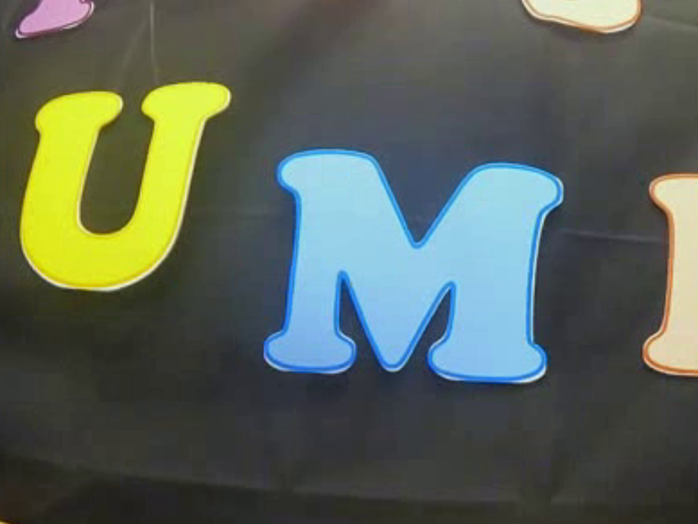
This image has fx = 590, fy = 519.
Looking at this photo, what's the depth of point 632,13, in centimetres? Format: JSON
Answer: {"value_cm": 69.6}
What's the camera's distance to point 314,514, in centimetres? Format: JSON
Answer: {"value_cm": 65.4}
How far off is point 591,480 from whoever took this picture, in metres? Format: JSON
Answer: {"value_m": 0.617}
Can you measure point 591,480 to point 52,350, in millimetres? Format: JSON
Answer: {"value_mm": 747}
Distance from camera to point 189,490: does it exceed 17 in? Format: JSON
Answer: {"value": true}
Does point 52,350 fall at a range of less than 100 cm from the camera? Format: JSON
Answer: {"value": true}
